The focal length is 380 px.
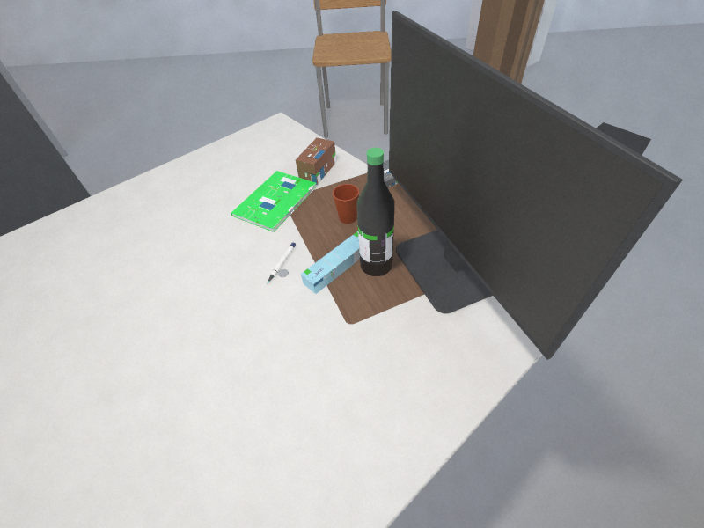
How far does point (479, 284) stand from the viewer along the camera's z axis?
0.82 meters

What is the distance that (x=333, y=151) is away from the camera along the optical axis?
3.706 ft

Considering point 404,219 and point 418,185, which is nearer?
point 418,185

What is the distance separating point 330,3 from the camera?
219.9 cm

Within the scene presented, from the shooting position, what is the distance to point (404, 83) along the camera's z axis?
2.513ft

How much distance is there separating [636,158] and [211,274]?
82.0 cm

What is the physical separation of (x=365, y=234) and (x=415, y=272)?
0.16m

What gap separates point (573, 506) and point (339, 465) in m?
0.87

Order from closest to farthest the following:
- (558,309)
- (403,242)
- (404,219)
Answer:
1. (558,309)
2. (403,242)
3. (404,219)

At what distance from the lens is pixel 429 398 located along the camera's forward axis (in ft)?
2.23

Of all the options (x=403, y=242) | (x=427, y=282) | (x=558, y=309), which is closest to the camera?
(x=558, y=309)

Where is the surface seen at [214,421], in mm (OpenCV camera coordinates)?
(-245, 281, 674)

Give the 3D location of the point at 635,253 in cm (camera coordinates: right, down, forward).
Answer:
(124.1, -4.4, 165.6)

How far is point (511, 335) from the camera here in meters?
0.75

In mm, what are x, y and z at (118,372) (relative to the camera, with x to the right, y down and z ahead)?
(-461, 214, 747)

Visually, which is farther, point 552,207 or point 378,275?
point 378,275

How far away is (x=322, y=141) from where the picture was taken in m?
1.12

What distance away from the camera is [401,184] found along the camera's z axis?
3.102ft

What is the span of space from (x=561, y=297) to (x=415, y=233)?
1.460 feet

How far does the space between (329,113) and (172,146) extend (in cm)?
105.8

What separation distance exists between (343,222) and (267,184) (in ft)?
0.91

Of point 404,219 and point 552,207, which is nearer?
point 552,207

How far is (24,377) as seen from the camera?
75.1cm
